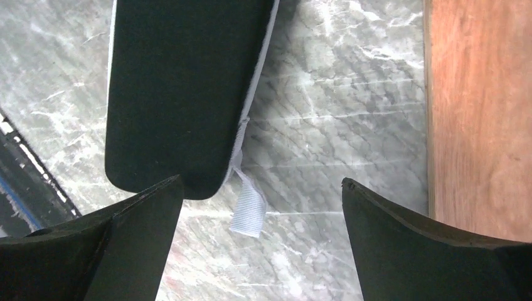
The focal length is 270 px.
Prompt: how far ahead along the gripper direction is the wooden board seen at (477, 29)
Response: 51 millimeters

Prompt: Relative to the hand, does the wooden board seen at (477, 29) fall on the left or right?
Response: Right

